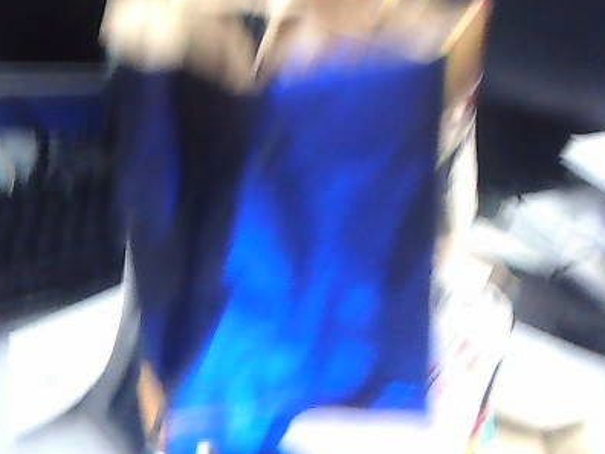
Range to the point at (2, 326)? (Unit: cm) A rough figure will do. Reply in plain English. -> From the lens, the point at (2, 326) is about 48 cm away.
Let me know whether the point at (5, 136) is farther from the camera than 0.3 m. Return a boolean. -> True
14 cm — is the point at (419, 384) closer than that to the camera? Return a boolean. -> False
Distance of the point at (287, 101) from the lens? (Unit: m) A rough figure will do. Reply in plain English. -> The depth of the point at (287, 101) is 0.21 m.
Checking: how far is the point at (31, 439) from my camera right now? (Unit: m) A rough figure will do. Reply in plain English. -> From the viewpoint of this photo, the point at (31, 439) is 0.41 m away.
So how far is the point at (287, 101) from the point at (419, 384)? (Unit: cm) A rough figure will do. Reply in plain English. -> The point at (419, 384) lies at a distance from the point at (287, 101) of about 13 cm.
